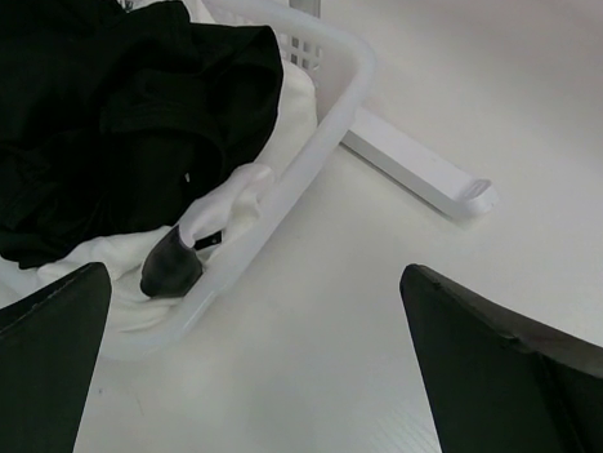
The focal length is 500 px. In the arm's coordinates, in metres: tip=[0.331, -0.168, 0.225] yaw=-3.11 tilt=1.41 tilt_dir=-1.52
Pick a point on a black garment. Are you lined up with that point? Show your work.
Black garment: pixel (90, 116)
Going straight down, the gripper lands at: (302, 412)
Offset right in the picture ≈ -0.103 m
Offset up in the picture ≈ 0.129 m
Picture right, in the arm's axes = (cos(yaw), sin(yaw)) = (cos(-3.11), sin(-3.11)) = (-1.000, -0.032)
Picture up, in the arm's axes = (-sin(yaw), cos(yaw)) = (0.032, -1.000)
Move = offset right * picture right + offset up * picture up = -0.103 * (-1.000, -0.032) + 0.129 * (0.032, -1.000) = (0.107, -0.126) m
Target = tip + move = (0.331, -0.168) + (0.107, -0.126) = (0.438, -0.294) m
Length of the move = sqrt(0.107^2 + (-0.126)^2) = 0.165 m
Lined up (within 0.02 m)? 0.165 >= 0.02, so no
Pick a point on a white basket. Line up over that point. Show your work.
White basket: pixel (339, 62)
Going straight down, the gripper lands at: (302, 412)
Offset right in the picture ≈ 0.040 m
Offset up in the picture ≈ 0.215 m
Picture right, in the arm's axes = (cos(yaw), sin(yaw)) = (cos(-3.11), sin(-3.11)) = (-1.000, -0.032)
Picture up, in the arm's axes = (-sin(yaw), cos(yaw)) = (0.032, -1.000)
Move = offset right * picture right + offset up * picture up = 0.040 * (-1.000, -0.032) + 0.215 * (0.032, -1.000) = (-0.033, -0.216) m
Target = tip + move = (0.331, -0.168) + (-0.033, -0.216) = (0.298, -0.384) m
Length of the move = sqrt((-0.033)^2 + (-0.216)^2) = 0.219 m
Lined up to begin with (within 0.02 m)? 0.219 >= 0.02, so no
